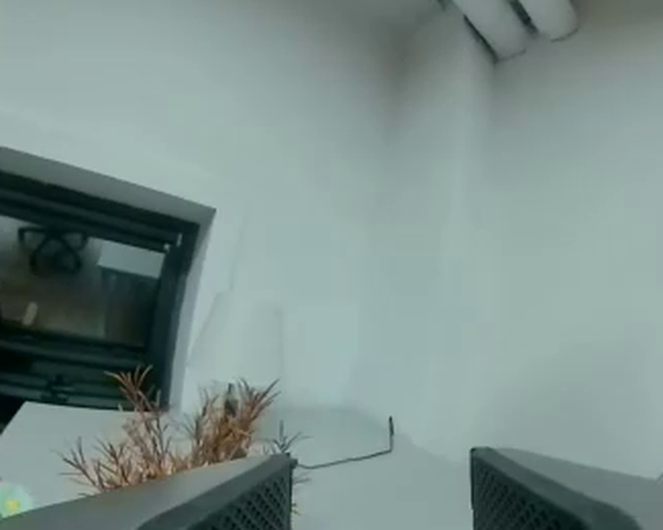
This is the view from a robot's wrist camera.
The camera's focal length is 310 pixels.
Query: What is the depth separation between the spot at (x=498, y=270) and the spot at (x=353, y=382), the farther of the two (cm)?
Result: 16.1 cm
Query: What depth would a depth sensor at the camera report for the spot at (x=529, y=229) (cm)?
Result: 87.3 cm
Query: In this picture, how far from the camera is the spot at (x=333, y=416) (cm)?
Result: 97.3 cm
Query: is the spot at (x=209, y=29) more distant from the lens than the spot at (x=358, y=15)
Return a boolean.
Result: false
Query: Tell me the distance from the viewpoint to the spot at (x=417, y=66). [cm]
Result: 121.9 cm
